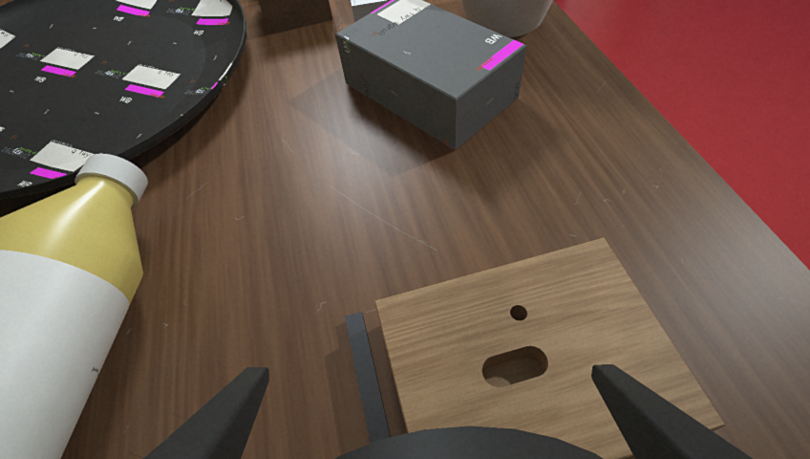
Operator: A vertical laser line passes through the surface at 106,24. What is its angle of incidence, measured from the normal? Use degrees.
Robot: 0
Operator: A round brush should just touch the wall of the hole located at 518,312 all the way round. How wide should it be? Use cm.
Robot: 0.7
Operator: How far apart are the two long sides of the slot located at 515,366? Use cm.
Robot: 1.2
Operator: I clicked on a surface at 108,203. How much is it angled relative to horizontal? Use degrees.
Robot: 60
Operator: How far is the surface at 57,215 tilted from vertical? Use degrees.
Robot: 54
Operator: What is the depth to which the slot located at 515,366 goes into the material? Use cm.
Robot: 1.3
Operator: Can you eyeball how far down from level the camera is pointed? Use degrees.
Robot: 55
